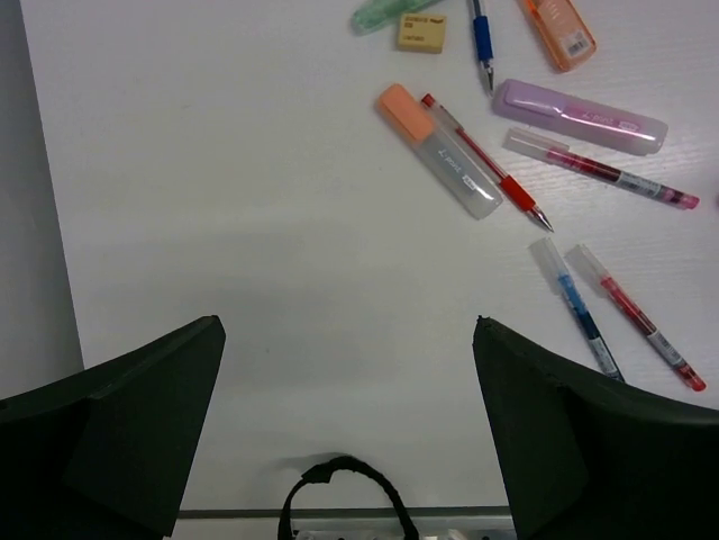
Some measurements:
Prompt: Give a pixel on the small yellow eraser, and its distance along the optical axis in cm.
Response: (421,29), 30.9 centimetres

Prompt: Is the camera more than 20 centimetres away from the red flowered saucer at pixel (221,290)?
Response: This image doesn't seem to have a red flowered saucer in it.

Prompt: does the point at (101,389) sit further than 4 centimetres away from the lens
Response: yes

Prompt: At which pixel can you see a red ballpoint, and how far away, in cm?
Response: (493,167), 32.3 centimetres

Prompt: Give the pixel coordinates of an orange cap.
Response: (406,114)

